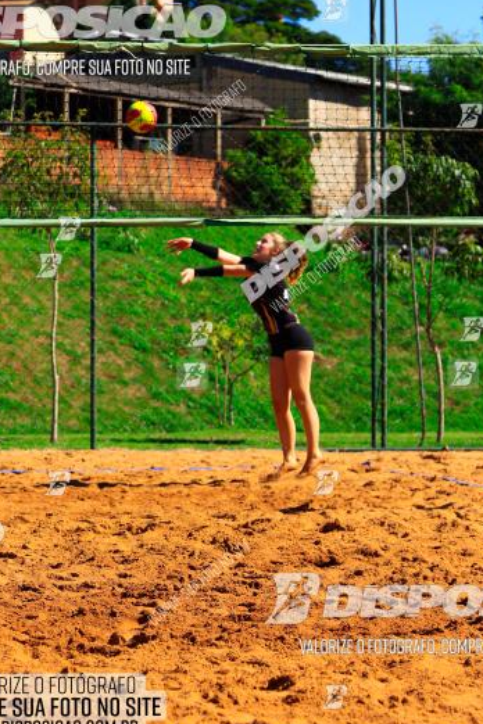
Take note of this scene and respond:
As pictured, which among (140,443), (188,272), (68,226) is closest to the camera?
(188,272)

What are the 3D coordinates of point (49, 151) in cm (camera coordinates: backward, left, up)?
(-1716, 248, 271)

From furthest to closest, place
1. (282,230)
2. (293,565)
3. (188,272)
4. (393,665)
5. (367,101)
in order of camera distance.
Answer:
(367,101)
(282,230)
(188,272)
(293,565)
(393,665)

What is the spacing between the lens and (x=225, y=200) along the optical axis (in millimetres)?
19359

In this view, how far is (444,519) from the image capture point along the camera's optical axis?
826 centimetres

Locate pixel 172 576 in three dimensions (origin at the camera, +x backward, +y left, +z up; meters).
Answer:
(-6.81, 0.36, -1.12)

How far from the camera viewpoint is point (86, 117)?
2848 cm

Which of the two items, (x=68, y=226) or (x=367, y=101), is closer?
(x=68, y=226)

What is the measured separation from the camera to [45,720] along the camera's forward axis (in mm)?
4379

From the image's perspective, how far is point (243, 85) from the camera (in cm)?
3076

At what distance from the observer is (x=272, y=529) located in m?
7.92

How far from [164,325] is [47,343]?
2.29 m

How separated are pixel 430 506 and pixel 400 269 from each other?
1190 centimetres

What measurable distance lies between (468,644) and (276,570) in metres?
1.62

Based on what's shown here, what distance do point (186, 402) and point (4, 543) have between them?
14.0 m

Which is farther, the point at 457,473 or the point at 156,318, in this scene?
the point at 156,318

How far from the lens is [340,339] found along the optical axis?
24308 millimetres

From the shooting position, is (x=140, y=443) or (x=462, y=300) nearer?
(x=140, y=443)

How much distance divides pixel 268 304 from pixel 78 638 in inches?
201

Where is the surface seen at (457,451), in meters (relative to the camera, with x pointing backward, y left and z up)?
(-14.04, -2.31, -0.96)

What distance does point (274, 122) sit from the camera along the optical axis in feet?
75.3

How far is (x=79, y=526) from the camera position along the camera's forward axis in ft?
26.7

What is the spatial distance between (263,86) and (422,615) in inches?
1117
